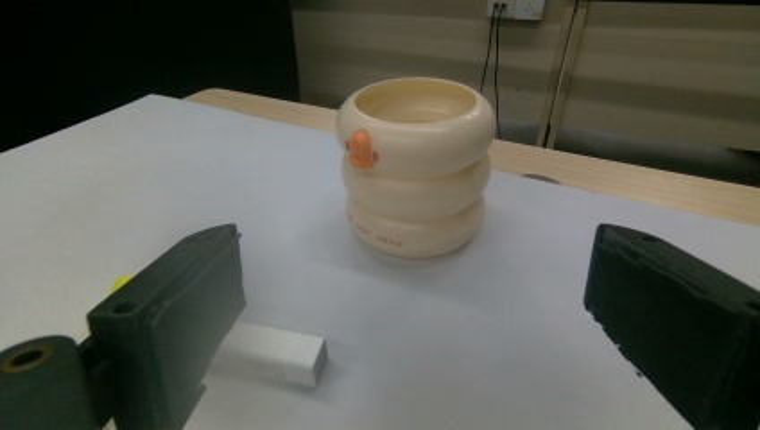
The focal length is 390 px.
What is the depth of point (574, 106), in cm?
136.9
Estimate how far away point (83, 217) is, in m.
0.33
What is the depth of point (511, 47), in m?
1.32
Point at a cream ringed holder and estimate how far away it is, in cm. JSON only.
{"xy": [414, 165], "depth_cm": 22.4}
